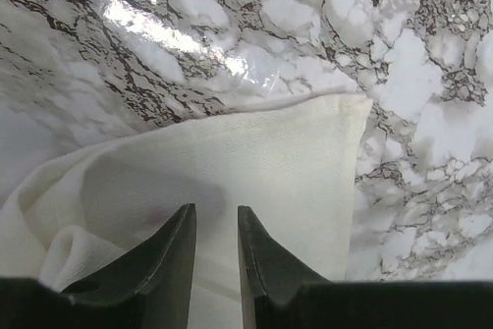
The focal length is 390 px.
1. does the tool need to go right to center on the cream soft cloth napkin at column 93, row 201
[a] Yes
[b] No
[b]
